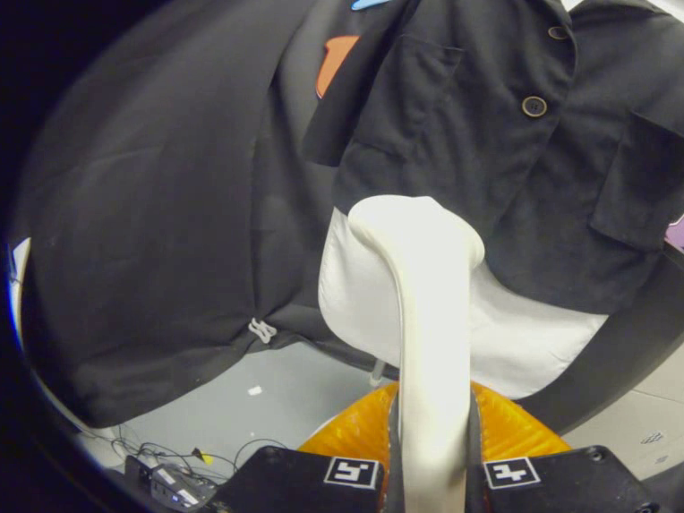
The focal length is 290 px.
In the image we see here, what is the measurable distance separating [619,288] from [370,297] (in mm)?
293

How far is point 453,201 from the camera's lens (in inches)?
10.47

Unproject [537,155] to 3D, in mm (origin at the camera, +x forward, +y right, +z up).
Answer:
(208, 166, 112)

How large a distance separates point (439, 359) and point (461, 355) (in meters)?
0.011

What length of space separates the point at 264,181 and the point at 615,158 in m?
1.039

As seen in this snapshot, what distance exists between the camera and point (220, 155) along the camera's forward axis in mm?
855

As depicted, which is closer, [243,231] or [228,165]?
[228,165]

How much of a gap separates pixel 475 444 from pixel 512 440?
14mm

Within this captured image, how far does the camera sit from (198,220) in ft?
3.111

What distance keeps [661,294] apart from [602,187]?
0.494 feet

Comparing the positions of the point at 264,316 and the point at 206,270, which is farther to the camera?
the point at 264,316

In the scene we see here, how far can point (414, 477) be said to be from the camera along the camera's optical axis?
0.252 ft

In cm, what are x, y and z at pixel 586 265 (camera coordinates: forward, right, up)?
(20.9, 23.0, -0.6)

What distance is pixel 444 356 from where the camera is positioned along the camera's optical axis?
0.106m

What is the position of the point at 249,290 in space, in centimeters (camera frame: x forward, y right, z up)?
(130.1, -43.4, -16.5)

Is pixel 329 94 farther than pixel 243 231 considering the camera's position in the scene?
No

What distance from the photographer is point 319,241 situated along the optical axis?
112.2 cm

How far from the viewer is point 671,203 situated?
0.142 metres

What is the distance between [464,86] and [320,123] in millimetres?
179

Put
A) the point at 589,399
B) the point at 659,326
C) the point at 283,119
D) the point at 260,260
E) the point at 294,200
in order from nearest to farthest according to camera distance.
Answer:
the point at 659,326 → the point at 589,399 → the point at 283,119 → the point at 294,200 → the point at 260,260

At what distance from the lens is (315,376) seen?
4.324ft

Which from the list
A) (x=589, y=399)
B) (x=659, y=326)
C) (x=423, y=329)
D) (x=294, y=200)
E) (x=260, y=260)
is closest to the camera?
(x=423, y=329)

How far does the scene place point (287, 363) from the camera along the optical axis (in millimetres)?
1375
